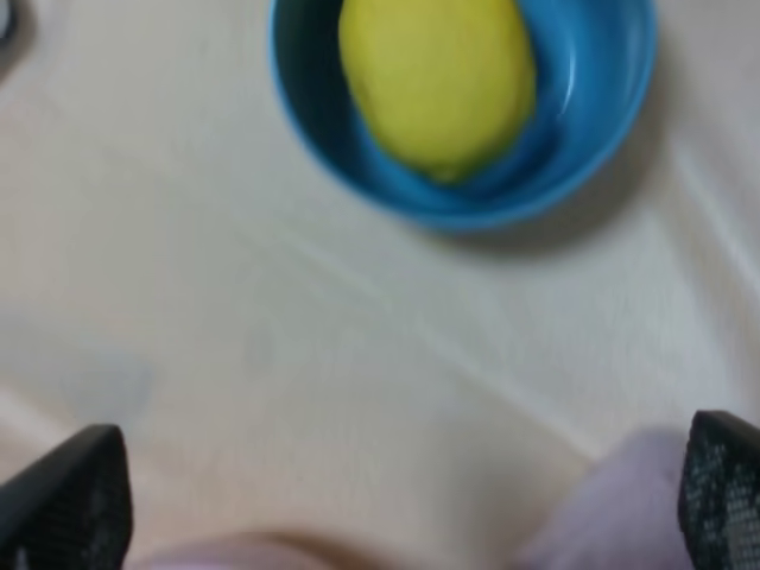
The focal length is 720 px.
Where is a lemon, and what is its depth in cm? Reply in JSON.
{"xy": [439, 71], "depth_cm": 20.7}
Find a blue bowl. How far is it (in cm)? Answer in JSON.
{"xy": [595, 46], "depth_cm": 24.6}
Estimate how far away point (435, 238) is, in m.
0.274
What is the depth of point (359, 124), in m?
0.265
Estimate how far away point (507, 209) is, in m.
0.220
